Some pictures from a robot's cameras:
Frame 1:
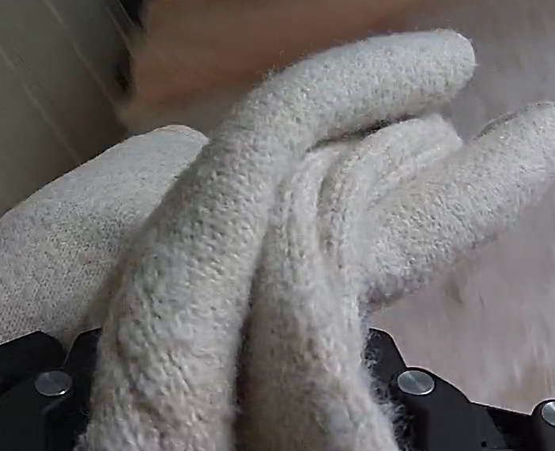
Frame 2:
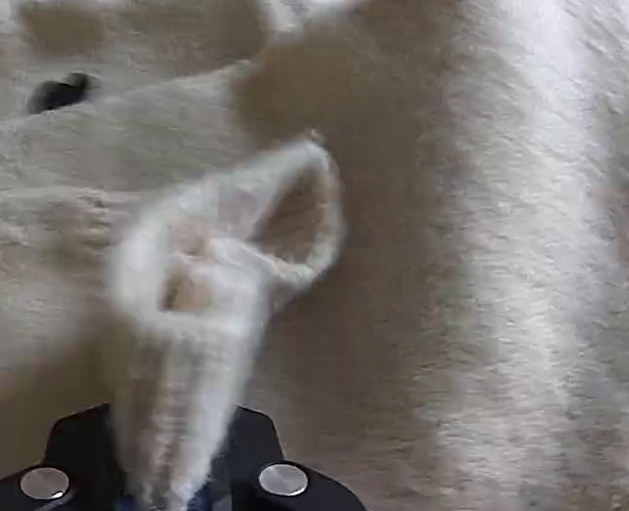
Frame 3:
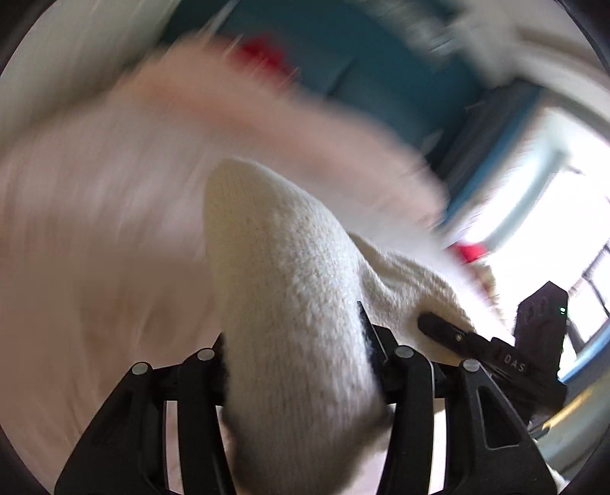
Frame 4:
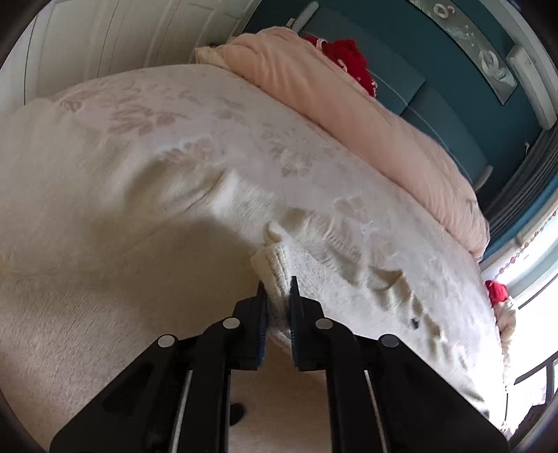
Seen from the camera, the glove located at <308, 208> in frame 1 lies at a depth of 10.2 cm.
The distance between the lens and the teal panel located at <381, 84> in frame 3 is 136.9 cm.
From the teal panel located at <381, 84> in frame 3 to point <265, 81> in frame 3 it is 107.3 cm.
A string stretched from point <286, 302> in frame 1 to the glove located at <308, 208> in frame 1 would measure 2.2 cm.
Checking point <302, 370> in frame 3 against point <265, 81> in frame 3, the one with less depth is point <302, 370> in frame 3.
